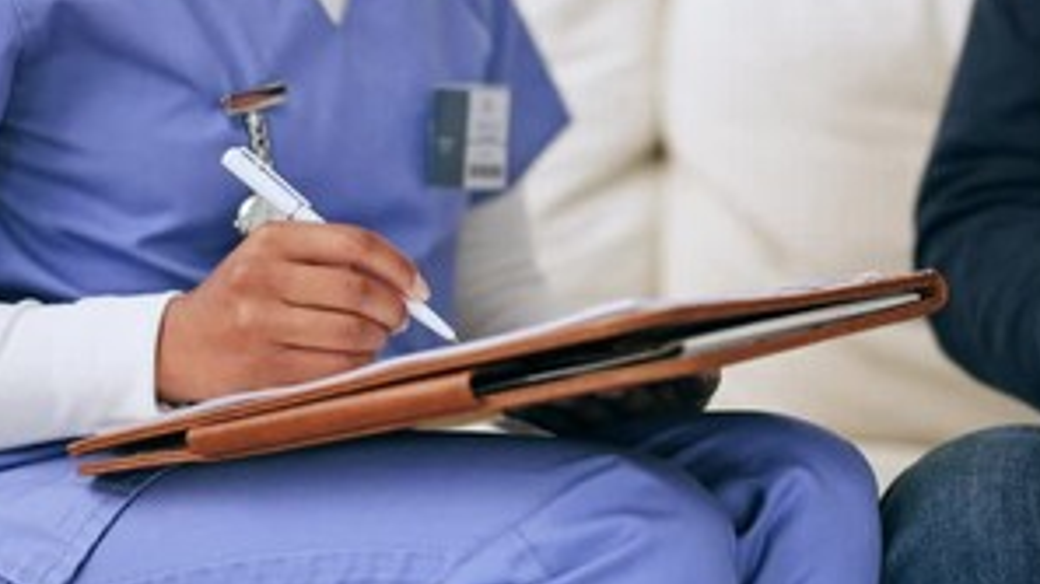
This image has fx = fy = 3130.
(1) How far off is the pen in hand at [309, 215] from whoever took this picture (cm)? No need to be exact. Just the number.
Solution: 122
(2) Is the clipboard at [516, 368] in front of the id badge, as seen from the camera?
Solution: Yes.
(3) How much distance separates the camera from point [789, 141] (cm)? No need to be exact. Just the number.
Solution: 175
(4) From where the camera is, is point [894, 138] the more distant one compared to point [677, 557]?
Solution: Yes.
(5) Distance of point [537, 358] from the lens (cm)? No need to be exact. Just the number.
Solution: 108
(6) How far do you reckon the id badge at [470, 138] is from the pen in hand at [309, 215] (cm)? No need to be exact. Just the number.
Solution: 16
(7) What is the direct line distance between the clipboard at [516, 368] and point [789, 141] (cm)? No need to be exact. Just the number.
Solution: 70
